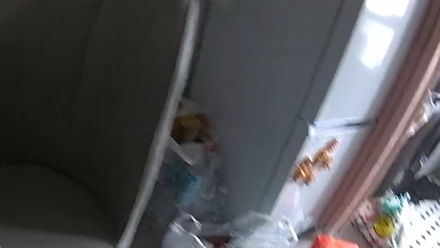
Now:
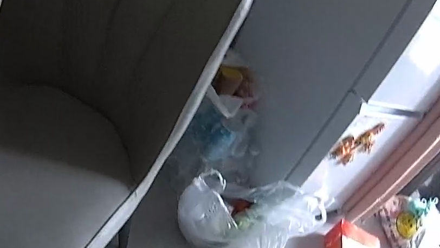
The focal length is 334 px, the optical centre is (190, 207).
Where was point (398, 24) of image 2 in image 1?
[328, 46]
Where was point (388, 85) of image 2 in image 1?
[332, 102]
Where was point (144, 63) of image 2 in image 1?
[108, 135]
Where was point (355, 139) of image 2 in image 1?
[311, 160]
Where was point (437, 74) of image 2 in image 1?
[377, 80]
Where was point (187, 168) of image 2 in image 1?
[165, 216]
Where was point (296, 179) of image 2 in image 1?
[265, 208]
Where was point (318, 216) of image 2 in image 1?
[290, 238]
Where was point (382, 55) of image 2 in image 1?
[319, 78]
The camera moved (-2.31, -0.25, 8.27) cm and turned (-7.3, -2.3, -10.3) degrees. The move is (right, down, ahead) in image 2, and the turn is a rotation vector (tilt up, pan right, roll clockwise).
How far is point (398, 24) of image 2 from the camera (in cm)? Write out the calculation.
Match in image 1: (328, 46)
Lens distortion: too large to triangulate
Depth by eye ≈ 55.2 cm
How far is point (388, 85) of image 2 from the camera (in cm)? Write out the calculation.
Match in image 1: (332, 102)
Lens distortion: too large to triangulate
Depth by eye ≈ 66.1 cm
